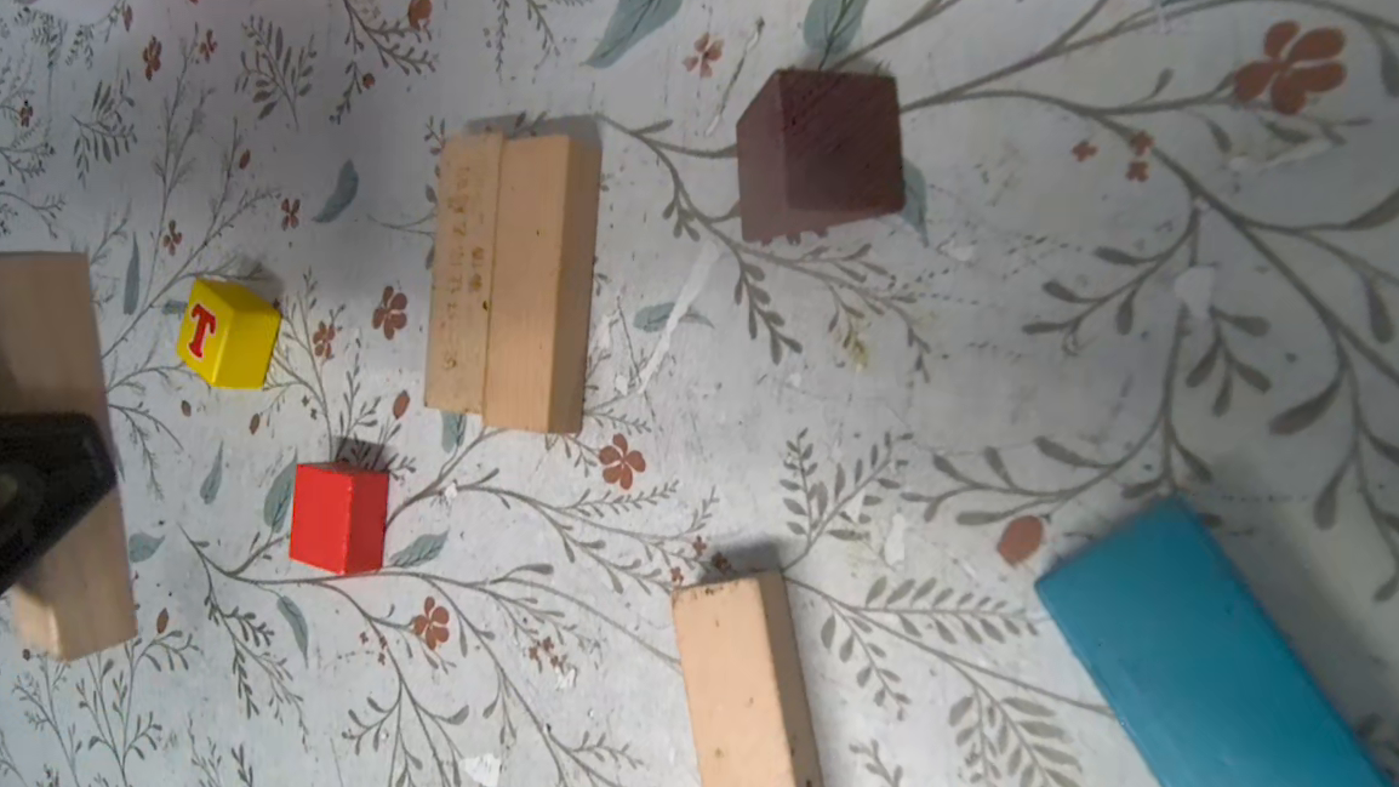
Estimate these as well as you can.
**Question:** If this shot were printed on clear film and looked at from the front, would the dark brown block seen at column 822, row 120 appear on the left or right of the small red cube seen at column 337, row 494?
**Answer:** right

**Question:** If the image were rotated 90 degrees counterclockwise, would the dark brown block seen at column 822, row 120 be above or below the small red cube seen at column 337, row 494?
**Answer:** above

